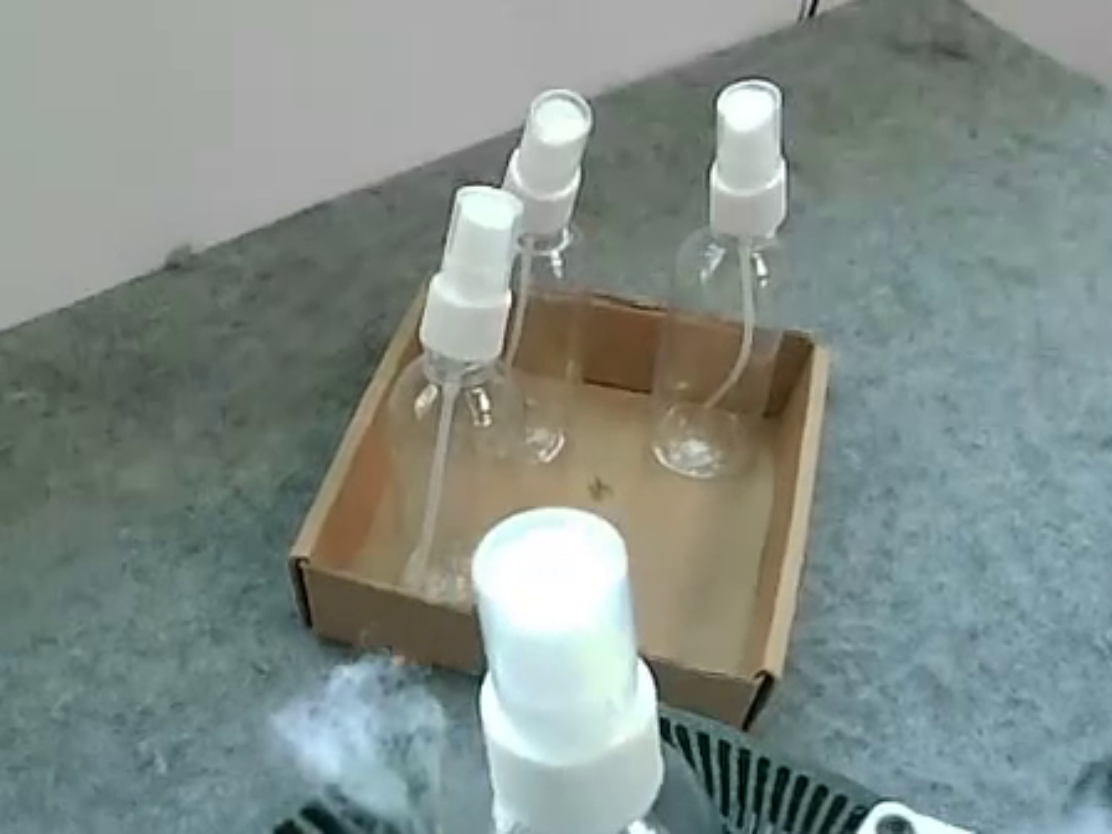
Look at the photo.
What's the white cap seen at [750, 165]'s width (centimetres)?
~1.9 cm.
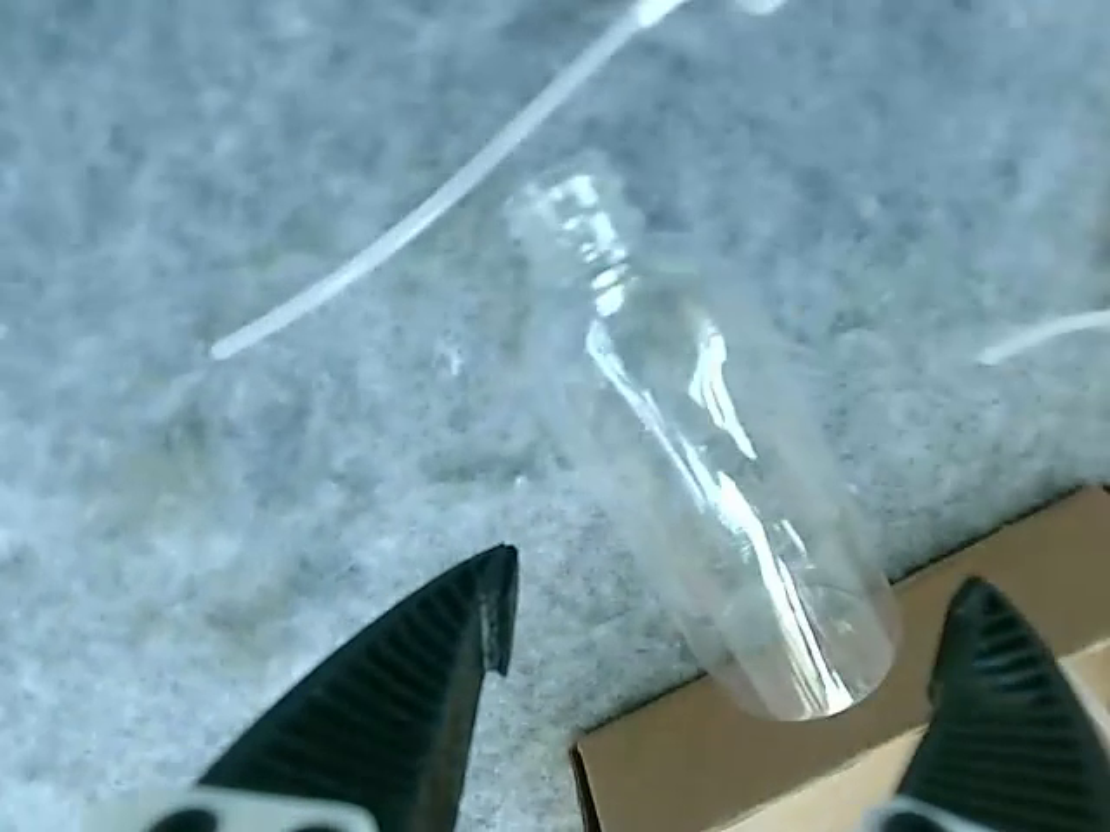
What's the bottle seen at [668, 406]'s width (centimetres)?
~4.8 cm.
